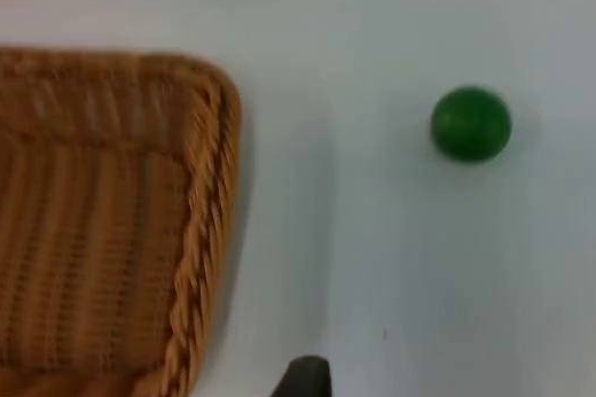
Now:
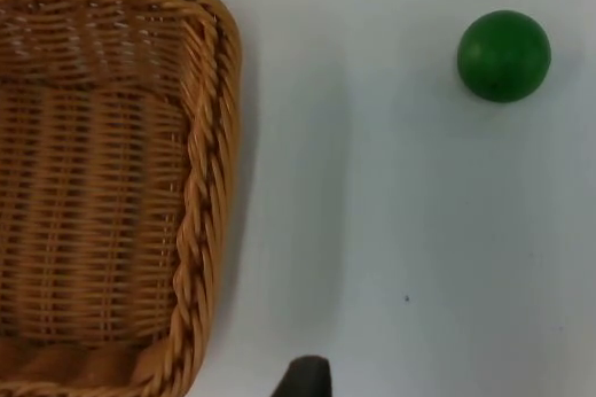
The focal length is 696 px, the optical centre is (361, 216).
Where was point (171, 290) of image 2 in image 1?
[167, 324]
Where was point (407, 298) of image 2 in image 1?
[385, 333]
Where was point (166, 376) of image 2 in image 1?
[163, 395]
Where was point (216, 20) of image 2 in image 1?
[220, 88]
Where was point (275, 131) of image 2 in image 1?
[267, 186]
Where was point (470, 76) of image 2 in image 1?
[442, 139]
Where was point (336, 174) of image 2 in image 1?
[321, 225]
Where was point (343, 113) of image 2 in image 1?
[328, 171]
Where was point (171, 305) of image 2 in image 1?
[166, 337]
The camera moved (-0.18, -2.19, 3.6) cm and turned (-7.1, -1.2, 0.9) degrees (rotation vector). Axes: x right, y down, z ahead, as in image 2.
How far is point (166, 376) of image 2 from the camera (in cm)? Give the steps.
In image 1: (163, 395)
Lens distortion: small
Corrected for the turn = (163, 395) rotated by (7.1, 1.2, -0.9) degrees = (185, 308)
Disparity in y = 308 - 376 = -68 px
Pixels from centre = 308 - 216 = 92 px
Depth = (focal length × move down - pixels from centre × move ahead) / disparity = (696 × (-2.19) - 92 × 3.6) / (-68) = (-1524.24 - 331.2) / (-68) = -1855.44 / (-68) = 27.3 cm
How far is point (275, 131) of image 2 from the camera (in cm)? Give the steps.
In image 1: (267, 186)
Lens distortion: small
Corrected for the turn = (267, 186) rotated by (7.1, 1.2, -0.9) degrees = (280, 100)
Disparity in y = 100 - 131 = -31 px
Pixels from centre = 100 - 216 = -116 px
Depth = (focal length × move down - pixels from centre × move ahead) / disparity = (696 × (-2.19) - (-116) × 3.6) / (-31) = (-1524.24 - (-417.6)) / (-31) = -1106.64 / (-31) = 35.7 cm
